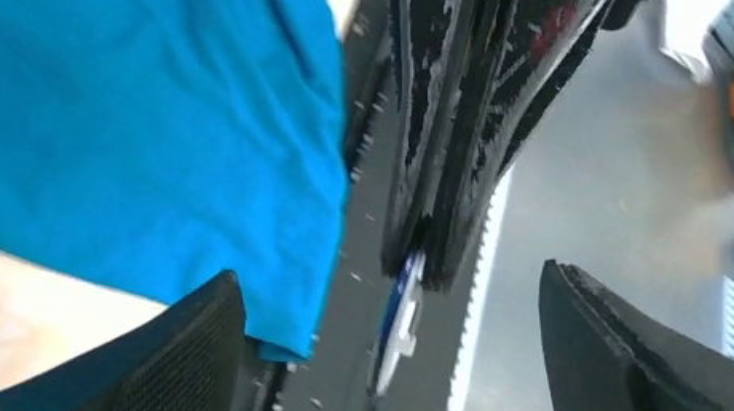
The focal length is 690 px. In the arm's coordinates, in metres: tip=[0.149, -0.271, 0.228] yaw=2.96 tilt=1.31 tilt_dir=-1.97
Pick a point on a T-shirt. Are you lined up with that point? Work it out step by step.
T-shirt: pixel (24, 37)
Spot straight below the gripper: (400, 282)
Offset right in the image ≈ -0.059 m
Offset up in the image ≈ 0.146 m
Image right, in the arm's axes = (cos(yaw), sin(yaw)) = (cos(2.96), sin(2.96)) = (-0.984, 0.181)
Image up, in the arm's axes = (-sin(yaw), cos(yaw)) = (-0.181, -0.984)
Move = offset right × image right + offset up × image up = -0.059 × (-0.984, 0.181) + 0.146 × (-0.181, -0.984) = (0.032, -0.154) m
New position = tip + move = (0.149, -0.271) + (0.032, -0.154) = (0.181, -0.425) m
Length of the move = √(0.032² + (-0.154)²) = 0.157 m
Lined up (within 0.02 m)? 0.157 ≥ 0.02, so no
